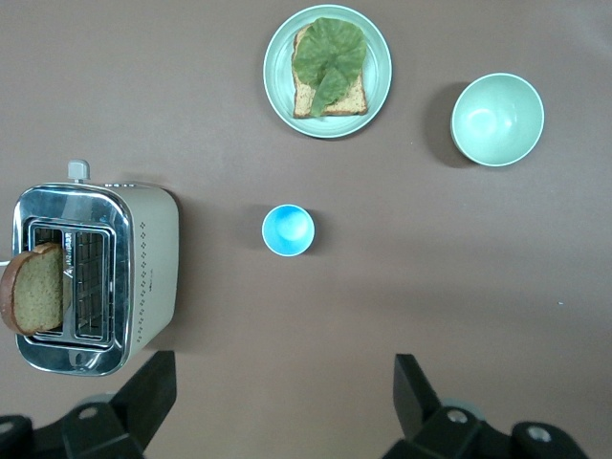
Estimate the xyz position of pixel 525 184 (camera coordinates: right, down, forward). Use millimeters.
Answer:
(356, -82, 605)

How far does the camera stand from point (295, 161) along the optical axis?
0.613m

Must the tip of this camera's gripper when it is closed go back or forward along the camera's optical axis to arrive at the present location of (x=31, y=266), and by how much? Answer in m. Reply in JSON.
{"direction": "forward", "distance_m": 0.257}

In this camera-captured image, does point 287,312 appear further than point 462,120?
Yes

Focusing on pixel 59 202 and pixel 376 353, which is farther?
pixel 376 353

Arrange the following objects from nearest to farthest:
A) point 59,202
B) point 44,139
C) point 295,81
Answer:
point 59,202, point 295,81, point 44,139

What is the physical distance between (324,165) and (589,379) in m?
0.594

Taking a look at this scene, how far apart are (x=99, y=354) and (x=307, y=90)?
1.562ft

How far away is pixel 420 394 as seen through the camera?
11.8 centimetres

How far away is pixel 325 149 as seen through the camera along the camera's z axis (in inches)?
23.98

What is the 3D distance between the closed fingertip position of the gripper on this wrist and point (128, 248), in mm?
365

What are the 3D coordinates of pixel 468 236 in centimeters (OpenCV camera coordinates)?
(26.6, 0.5, 61.9)

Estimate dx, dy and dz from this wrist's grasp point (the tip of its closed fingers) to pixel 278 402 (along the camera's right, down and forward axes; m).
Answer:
(-0.045, 0.242, 0.503)

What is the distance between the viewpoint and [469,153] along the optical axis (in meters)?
0.574

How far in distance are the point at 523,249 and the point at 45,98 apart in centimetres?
83.7

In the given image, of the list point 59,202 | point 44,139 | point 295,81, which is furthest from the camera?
point 44,139

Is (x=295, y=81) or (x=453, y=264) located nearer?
(x=295, y=81)

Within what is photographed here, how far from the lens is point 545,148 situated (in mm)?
597

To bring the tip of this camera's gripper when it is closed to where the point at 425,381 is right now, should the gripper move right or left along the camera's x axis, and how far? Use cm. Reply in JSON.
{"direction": "right", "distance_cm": 5.0}

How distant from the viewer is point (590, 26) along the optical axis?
57.2 cm

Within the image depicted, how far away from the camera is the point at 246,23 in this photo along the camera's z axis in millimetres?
587

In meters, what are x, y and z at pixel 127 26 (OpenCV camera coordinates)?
(-0.293, -0.335, 0.593)

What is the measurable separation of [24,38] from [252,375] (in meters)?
0.679

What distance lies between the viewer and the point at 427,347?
64.6cm

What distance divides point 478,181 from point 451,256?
0.132m

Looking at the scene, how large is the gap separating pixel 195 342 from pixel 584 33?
814 millimetres

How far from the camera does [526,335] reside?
25.10 inches
